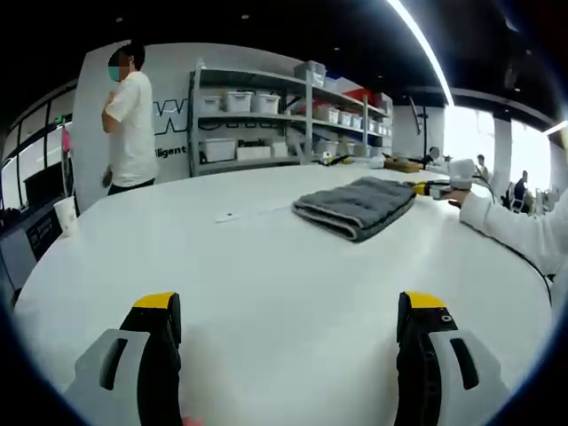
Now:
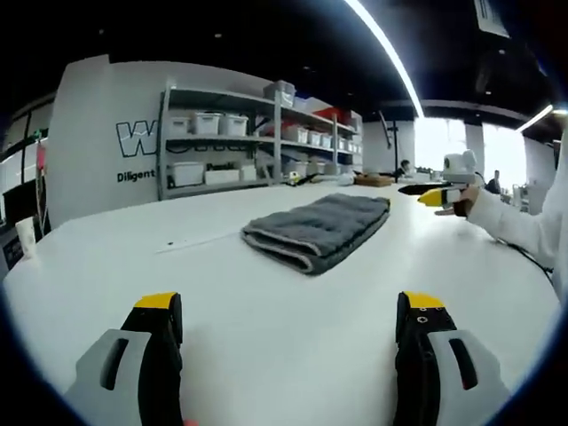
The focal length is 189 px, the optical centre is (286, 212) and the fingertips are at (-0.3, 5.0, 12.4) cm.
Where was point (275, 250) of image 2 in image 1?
[327, 222]
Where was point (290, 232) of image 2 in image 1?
[338, 208]
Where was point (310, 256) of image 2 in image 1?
[355, 227]
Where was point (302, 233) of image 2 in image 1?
[347, 209]
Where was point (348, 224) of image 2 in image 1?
[382, 204]
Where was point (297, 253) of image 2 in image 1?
[345, 224]
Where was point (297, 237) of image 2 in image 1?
[344, 212]
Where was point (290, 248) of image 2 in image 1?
[339, 221]
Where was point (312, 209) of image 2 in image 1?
[351, 189]
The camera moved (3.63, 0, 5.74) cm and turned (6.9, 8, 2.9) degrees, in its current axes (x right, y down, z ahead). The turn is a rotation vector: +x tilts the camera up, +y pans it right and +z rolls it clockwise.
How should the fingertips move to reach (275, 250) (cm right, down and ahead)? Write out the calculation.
In image 1: (327, 222)
Lens distortion: small
Corrected for the turn = (327, 222) rotated by (-6.9, -8, -2.9) degrees = (301, 243)
Shift in x = 301 - 275 = 26 px
Pixels from centre = 301 - 286 = 15 px
Depth = (focal length * move right - pixels from centre * move ahead) / shift = (189 * 3.63 - 15 * 5.74) / 26 = (686.07 - 86.1) / 26 = 599.97 / 26 = 23.1 cm
Right of the camera = (x - centre x) * depth / focal length = (275 - 286) * 23.1 / 189 = -1.3 cm
Down from the camera = (y - centre y) * depth / focal length = (250 - 212) * 23.1 / 189 = 4.6 cm
Offset = (right, down, depth) - fingertips = (-1.3, 4.6, 23.1) - (-0.3, 5.0, 12.4) = (-1.0, -0.4, 10.7) cm
Would the fingertips close on that exact spot? no
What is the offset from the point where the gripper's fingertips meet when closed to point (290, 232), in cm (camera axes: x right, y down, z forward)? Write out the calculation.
In image 1: (338, 208)
Lens distortion: too large to triangulate
Estimated depth ~ 24.9 cm
Right of the camera = (x - centre x) * depth / focal length = (290 - 286) * 24.9 / 189 = 0.5 cm
Down from the camera = (y - centre y) * depth / focal length = (232 - 212) * 24.9 / 189 = 2.6 cm
Offset = (right, down, depth) - fingertips = (0.5, 2.6, 24.9) - (-0.3, 5.0, 12.4) = (0.8, -2.4, 12.5) cm
Would the fingertips close on that exact spot? no
